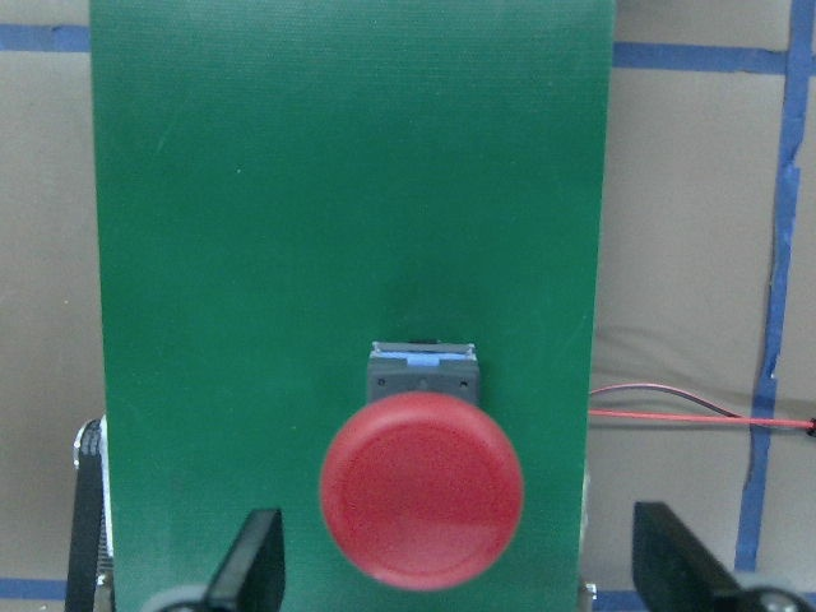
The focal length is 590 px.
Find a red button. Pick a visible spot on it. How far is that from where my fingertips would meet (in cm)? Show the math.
Where the fingertips would meet: at (454, 519), depth ~ 16.0 cm
Red button: at (423, 487), depth ~ 13.7 cm
Forward = object depth - fingertip depth = 13.7 - 16.0 = -2.3 cm
Right of the fingertips ~ -0.9 cm
Down from the fingertips ~ -1.6 cm
Total distance = sqrt(forward**2 + right**2 + down**2) = sqrt((-2.3)**2 + (-0.9)**2 + (-1.6)**2) = 2.9 cm
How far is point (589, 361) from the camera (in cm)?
18.0
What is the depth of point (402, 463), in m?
0.137
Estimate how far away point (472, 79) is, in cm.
17.0
